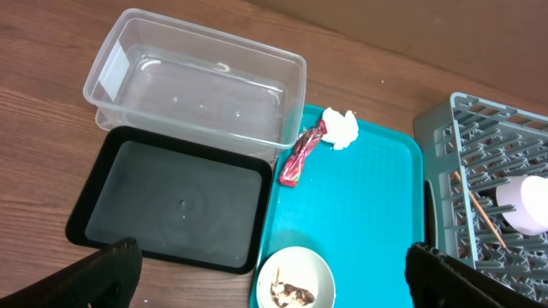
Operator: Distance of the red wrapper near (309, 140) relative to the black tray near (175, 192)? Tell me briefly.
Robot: Approximately 24.9 cm.
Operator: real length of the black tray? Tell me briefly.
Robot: 27.1 cm, roughly.
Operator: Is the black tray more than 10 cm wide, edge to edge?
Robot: Yep.
